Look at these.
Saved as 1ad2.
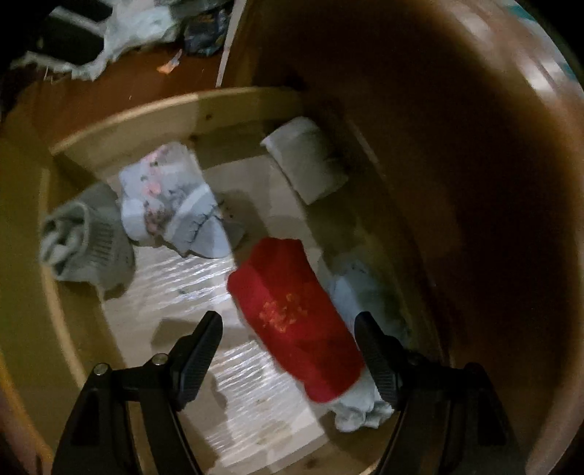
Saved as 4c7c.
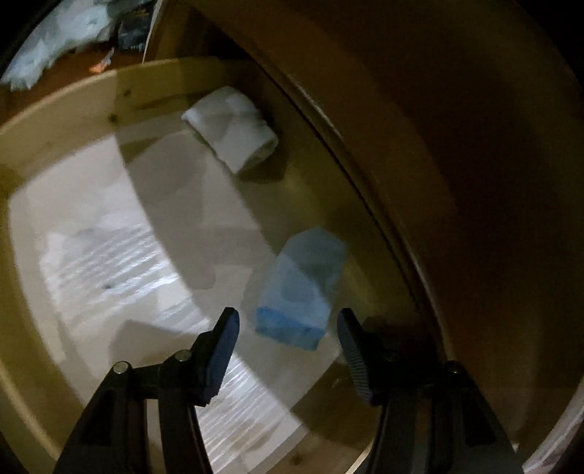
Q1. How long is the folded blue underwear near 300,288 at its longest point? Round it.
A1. The estimate for the length of the folded blue underwear near 300,288 is 4 inches.

